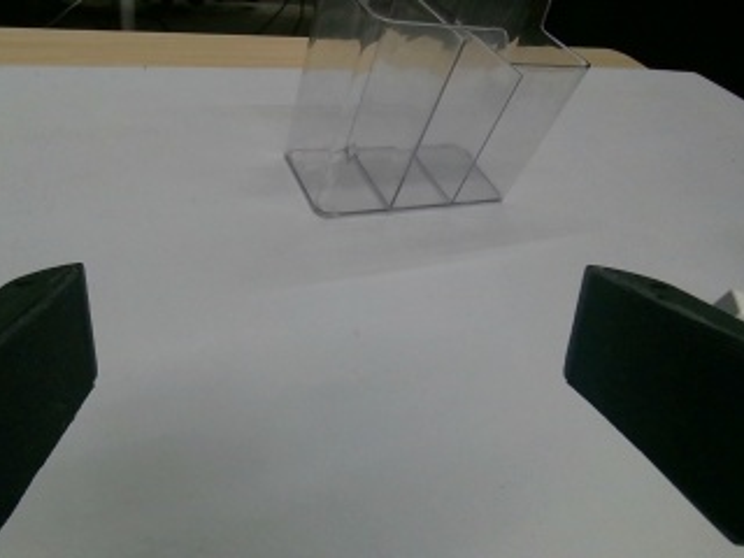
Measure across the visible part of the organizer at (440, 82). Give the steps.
Actual span ≈ 14.2 cm
Edges: (296, 108), (561, 108)
Span in pixels = 561 - 296 = 265 px
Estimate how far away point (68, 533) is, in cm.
14.6
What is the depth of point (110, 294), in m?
0.20
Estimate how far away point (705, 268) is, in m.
0.30
